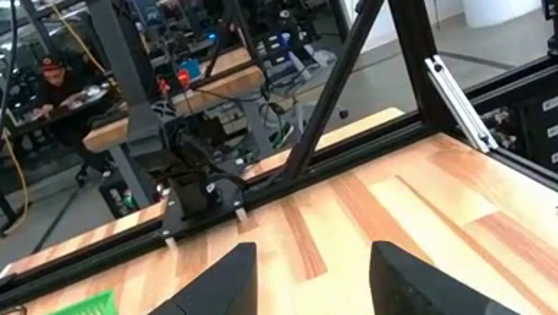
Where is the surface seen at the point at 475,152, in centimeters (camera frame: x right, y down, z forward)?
(25.0, -0.6, 59.7)

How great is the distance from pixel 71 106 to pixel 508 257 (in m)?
3.960

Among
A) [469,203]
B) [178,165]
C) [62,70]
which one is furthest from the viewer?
[62,70]

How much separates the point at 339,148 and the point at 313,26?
165.2 centimetres

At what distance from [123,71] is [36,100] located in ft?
12.474

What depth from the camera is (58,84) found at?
3887 mm

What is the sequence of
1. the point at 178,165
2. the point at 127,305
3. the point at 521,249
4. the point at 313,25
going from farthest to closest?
the point at 313,25
the point at 178,165
the point at 127,305
the point at 521,249

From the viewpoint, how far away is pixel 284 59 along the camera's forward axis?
2.382m

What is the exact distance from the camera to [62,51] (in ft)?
13.051

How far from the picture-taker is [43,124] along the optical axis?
150.65 inches

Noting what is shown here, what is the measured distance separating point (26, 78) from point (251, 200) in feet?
12.835

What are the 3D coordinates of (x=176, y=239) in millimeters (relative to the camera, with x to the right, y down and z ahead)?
(-147, 117, 665)

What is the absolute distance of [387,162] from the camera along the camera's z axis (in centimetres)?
66.5

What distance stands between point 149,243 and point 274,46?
1800mm

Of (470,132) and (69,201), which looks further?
(69,201)

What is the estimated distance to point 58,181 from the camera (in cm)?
439.6

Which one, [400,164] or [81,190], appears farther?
[81,190]

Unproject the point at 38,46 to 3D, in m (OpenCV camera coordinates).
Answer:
(-2.036, -0.929, 3.962)

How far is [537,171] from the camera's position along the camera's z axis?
51.0 centimetres

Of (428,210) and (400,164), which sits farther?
(400,164)

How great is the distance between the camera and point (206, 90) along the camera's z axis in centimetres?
198.6

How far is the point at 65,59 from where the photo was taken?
3.969m

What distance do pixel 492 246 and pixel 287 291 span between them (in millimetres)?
200
